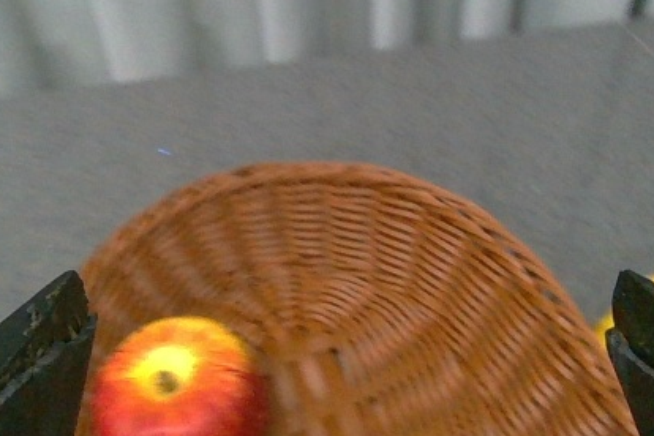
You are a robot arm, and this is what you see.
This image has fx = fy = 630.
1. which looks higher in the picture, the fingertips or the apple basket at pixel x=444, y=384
the fingertips
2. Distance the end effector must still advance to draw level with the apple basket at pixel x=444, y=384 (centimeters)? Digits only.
13.0
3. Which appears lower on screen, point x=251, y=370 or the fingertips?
point x=251, y=370
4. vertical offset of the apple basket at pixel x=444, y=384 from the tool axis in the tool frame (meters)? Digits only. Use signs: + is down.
0.183
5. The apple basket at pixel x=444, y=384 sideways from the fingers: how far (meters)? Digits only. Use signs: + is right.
0.071
